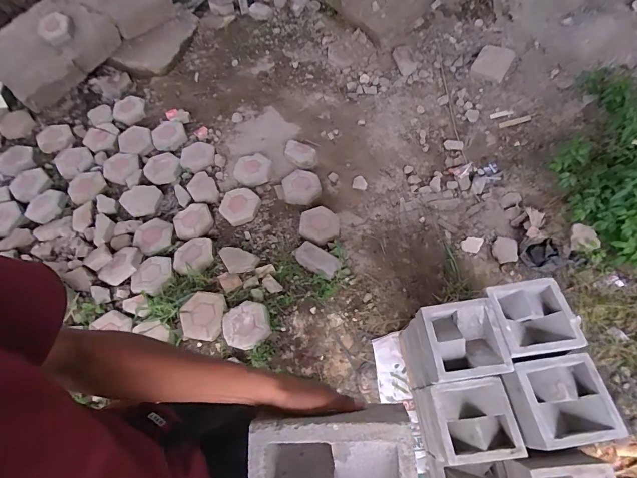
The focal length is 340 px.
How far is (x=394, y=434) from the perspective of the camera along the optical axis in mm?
393

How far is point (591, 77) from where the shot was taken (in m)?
1.832

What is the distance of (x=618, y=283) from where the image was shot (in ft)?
4.527

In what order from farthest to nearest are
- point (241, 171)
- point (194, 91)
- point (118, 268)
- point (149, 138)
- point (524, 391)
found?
point (194, 91) > point (149, 138) > point (241, 171) > point (118, 268) > point (524, 391)

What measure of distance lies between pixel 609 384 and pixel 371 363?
2.902 feet

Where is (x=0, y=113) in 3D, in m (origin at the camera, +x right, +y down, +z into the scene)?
(-1.907, -0.752, 2.028)

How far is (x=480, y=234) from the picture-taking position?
1.628 meters

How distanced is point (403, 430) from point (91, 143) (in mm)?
2291

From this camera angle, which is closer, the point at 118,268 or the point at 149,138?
the point at 118,268

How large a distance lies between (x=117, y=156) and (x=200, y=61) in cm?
87.8

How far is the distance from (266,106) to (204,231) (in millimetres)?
990

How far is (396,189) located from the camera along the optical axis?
1875 millimetres

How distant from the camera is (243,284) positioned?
61.02 inches

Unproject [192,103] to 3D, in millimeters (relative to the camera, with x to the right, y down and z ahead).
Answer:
(-851, -912, 2279)

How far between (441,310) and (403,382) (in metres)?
0.519

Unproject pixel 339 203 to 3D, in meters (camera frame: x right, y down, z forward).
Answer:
(0.115, -0.196, 1.877)

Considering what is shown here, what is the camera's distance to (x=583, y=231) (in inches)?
56.78

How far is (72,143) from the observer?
6.605ft

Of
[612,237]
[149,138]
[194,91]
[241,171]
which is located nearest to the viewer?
[612,237]

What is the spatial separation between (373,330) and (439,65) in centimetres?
184.5

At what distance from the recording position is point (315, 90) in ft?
7.498

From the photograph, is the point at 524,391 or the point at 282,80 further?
the point at 282,80

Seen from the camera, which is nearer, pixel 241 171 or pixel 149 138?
pixel 241 171
